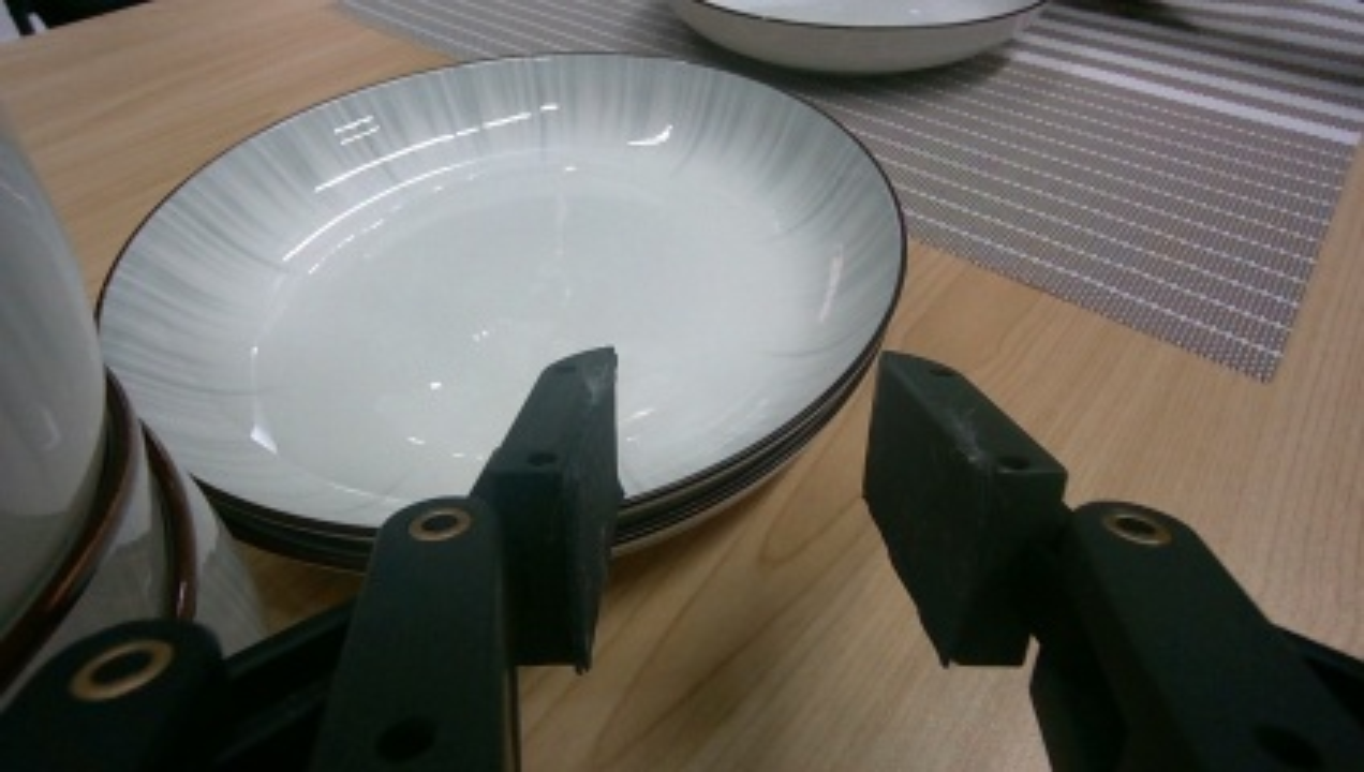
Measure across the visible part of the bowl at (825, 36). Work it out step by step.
Real span ≈ 12.3 cm
Opposite edges: (706, 36), (1011, 36)
Apparent span = 1011 − 706 = 305 px
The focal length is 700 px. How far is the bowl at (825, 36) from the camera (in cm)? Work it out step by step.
Distance = focal length × real span ÷ apparent span = 700 × 12.3 ÷ 305 = 28.2 cm
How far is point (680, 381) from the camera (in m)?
0.165
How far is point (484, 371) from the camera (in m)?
0.170
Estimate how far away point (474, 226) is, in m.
0.208
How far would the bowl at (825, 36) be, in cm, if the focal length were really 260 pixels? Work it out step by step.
Distance = focal length × real span ÷ apparent span = 260 × 12.3 ÷ 305 = 10.5 cm
